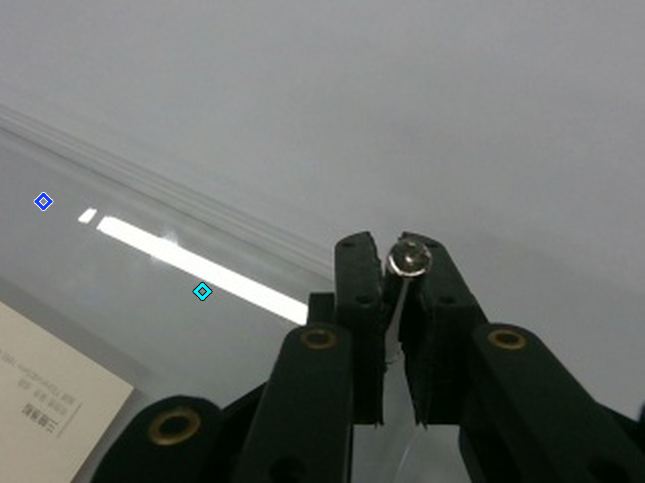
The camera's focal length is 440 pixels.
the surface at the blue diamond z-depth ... 6.0 inches.
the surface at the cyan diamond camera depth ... 5.3 inches.
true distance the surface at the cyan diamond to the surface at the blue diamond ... 2.6 inches.
